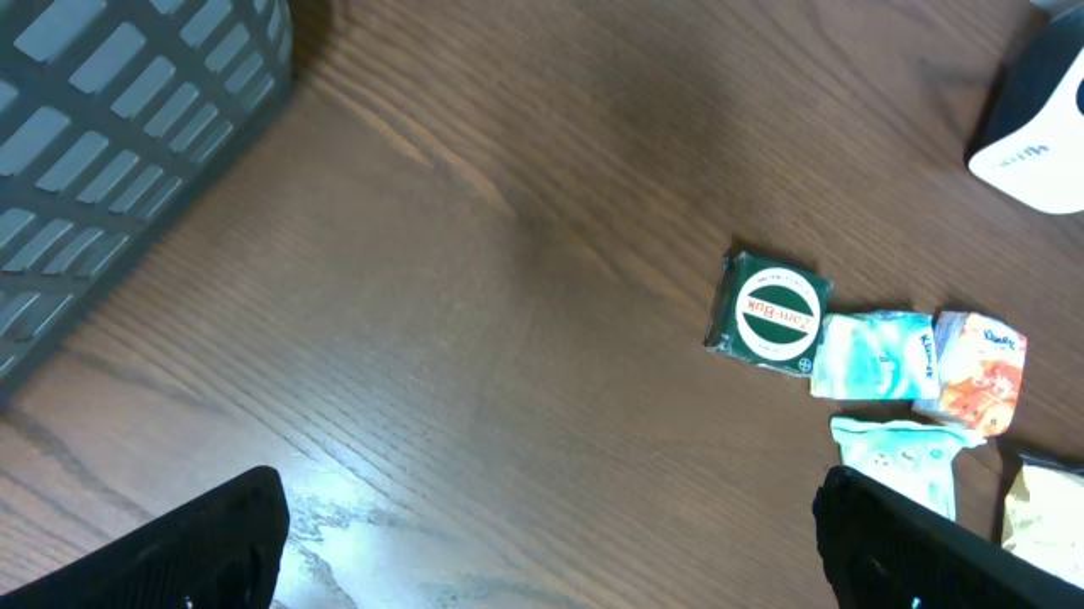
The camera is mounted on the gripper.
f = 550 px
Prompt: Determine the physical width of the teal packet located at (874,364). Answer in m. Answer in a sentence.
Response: The span of the teal packet located at (874,364) from edge to edge is 0.053 metres.

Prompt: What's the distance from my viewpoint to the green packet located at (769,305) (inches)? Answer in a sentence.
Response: The green packet located at (769,305) is at a depth of 13.0 inches.

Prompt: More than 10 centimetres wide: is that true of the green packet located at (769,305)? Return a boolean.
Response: False

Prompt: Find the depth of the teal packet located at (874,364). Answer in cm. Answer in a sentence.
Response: Measured from the camera, the teal packet located at (874,364) is 33.2 centimetres away.

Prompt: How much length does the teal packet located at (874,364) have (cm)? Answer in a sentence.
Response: The actual length of the teal packet located at (874,364) is close to 7.5 centimetres.

